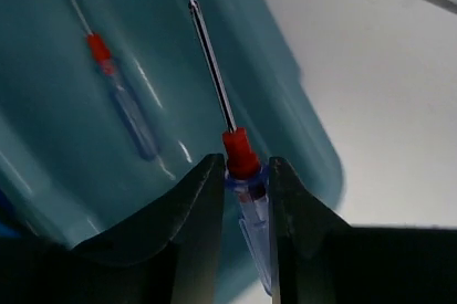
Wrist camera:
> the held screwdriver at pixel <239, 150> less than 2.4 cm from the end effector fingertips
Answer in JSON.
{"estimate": true}
